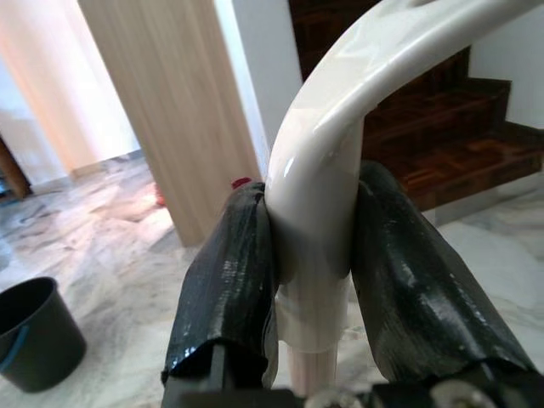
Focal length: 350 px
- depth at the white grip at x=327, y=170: 6.5cm.
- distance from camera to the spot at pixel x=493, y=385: 6.3cm.
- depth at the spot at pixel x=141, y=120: 127.6cm.
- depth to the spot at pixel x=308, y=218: 7.0cm.
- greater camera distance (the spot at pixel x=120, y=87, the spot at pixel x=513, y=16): The spot at pixel x=120, y=87.
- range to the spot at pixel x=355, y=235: 7.6cm.
